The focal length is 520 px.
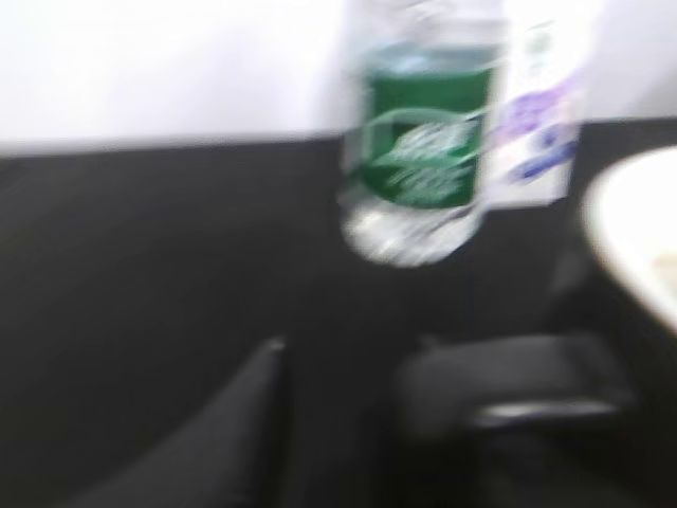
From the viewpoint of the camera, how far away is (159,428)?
0.145 metres

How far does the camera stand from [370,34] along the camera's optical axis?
17.4cm

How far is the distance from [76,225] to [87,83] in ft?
0.346

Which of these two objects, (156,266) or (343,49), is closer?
(156,266)

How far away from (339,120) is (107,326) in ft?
0.657

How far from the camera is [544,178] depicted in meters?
0.250

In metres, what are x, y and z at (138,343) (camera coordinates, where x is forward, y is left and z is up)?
(0.175, 0.067, -0.036)

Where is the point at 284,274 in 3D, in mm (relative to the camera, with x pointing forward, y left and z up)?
(207, 22, -15)

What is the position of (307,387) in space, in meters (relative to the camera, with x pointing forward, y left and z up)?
(0.156, 0.009, -0.045)

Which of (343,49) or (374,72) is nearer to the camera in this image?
(374,72)

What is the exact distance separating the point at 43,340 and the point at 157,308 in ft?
0.121

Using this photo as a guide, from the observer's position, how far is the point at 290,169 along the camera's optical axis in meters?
0.293

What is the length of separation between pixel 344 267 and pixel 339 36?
16.0 cm

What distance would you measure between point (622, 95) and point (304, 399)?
0.322 m

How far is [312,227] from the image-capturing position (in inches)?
9.42

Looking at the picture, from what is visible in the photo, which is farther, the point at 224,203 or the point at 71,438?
the point at 224,203

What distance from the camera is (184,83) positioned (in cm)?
30.8

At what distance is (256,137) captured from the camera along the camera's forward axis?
33.1 cm

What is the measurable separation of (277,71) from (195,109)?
2.18 inches

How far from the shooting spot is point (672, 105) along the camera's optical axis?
36.6cm

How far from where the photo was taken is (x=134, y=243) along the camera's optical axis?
0.229 m

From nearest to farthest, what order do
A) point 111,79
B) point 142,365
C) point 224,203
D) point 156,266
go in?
point 142,365 < point 156,266 < point 224,203 < point 111,79

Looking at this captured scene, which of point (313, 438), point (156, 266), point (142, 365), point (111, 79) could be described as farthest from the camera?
point (111, 79)
